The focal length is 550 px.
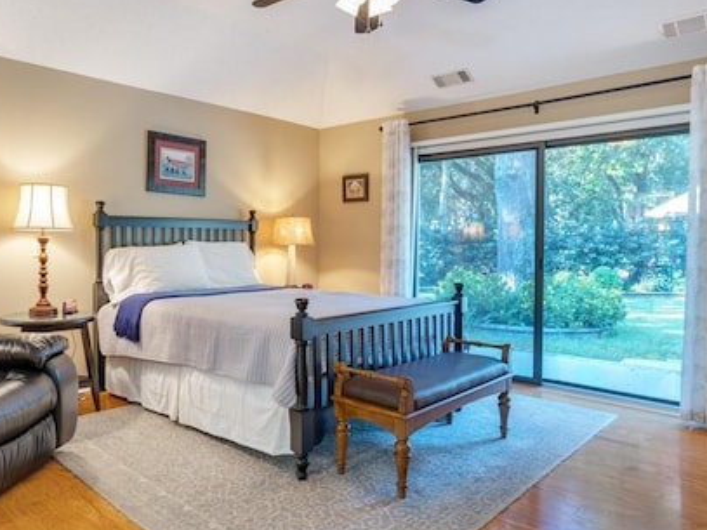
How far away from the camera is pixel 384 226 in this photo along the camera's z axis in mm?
5457

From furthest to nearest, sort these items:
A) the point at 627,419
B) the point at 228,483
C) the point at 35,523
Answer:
the point at 627,419
the point at 228,483
the point at 35,523

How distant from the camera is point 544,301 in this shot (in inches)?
193

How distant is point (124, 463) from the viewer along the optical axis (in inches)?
109

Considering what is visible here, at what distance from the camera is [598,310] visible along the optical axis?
186 inches

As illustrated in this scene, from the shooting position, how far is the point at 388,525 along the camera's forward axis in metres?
2.33

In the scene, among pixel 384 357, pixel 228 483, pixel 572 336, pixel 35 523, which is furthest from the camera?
pixel 572 336

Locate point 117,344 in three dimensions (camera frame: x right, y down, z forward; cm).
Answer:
(-169, 57, 372)

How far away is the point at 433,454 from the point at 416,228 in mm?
2826

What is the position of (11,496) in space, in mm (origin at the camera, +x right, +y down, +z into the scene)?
(-1575, 1066, 2359)

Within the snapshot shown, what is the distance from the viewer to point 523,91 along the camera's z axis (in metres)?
4.82

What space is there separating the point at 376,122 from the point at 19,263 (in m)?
3.60

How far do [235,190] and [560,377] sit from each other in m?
3.33

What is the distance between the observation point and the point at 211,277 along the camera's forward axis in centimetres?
437

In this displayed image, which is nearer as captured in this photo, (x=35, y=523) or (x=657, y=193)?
(x=35, y=523)

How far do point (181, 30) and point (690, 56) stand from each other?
365 cm

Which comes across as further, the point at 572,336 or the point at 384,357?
the point at 572,336

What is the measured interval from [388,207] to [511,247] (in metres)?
1.18

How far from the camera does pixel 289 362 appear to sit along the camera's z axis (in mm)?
2710

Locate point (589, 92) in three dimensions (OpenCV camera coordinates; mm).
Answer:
(1818, -1354, 4531)

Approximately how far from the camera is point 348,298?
3.92 m

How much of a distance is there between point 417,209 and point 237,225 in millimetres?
1808

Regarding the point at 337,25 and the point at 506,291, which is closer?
the point at 337,25
